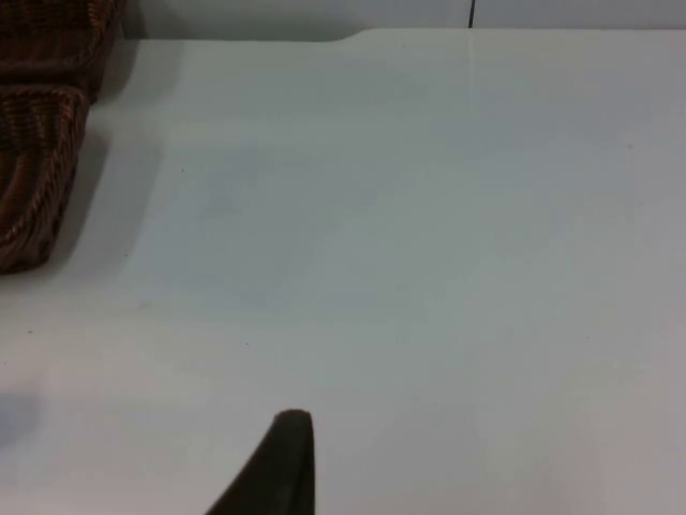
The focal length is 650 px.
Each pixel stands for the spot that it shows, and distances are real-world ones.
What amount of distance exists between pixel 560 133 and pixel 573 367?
255 millimetres

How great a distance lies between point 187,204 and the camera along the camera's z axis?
1.850 ft

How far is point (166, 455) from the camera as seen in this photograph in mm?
418

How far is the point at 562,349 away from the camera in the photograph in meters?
0.459

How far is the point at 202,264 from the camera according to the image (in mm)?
520

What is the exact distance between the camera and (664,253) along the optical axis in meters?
0.513

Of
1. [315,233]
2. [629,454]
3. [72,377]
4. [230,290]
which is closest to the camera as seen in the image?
[629,454]

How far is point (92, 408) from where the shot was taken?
0.441 meters

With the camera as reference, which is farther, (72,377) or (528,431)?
(72,377)

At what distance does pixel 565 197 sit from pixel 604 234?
0.157 ft

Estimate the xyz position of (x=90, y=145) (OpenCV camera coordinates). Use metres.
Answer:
(-0.236, -0.123, 0.619)

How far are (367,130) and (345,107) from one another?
42mm

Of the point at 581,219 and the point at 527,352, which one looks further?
the point at 581,219

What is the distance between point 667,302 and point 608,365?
78mm

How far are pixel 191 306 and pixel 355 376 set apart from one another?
13.8cm

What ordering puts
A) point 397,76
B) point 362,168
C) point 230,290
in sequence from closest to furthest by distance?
1. point 230,290
2. point 362,168
3. point 397,76

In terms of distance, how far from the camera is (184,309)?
0.492 m

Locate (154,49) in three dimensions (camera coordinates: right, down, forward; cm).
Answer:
(-20.4, -24.7, 72.0)

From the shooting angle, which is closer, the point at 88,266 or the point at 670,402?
the point at 670,402

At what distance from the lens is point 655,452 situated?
16.11 inches

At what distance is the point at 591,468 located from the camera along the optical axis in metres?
0.404

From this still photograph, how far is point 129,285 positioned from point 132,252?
3.5 centimetres

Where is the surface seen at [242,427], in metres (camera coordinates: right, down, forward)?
(-0.065, 0.099, 0.428)
